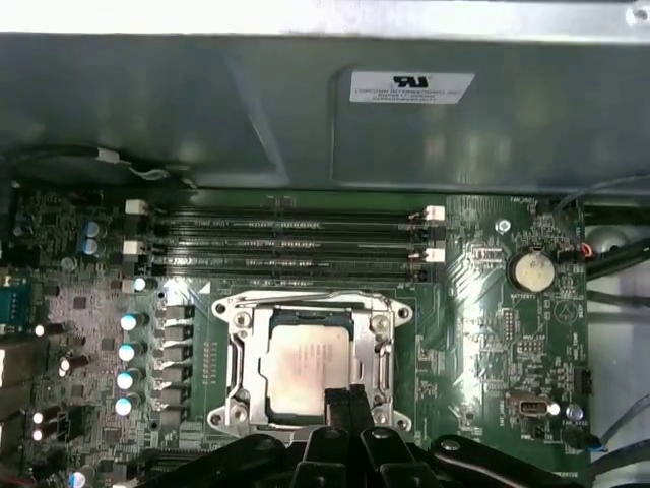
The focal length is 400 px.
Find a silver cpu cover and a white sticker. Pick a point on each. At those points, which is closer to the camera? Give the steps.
Silver cpu cover: pixel (285, 356), depth ≈ 19.9 cm
White sticker: pixel (371, 86), depth ≈ 10.3 cm
Depths: 10.3 < 19.9
Answer: white sticker
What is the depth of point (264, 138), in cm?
14.6
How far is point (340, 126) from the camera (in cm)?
13.2
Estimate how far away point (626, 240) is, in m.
0.225
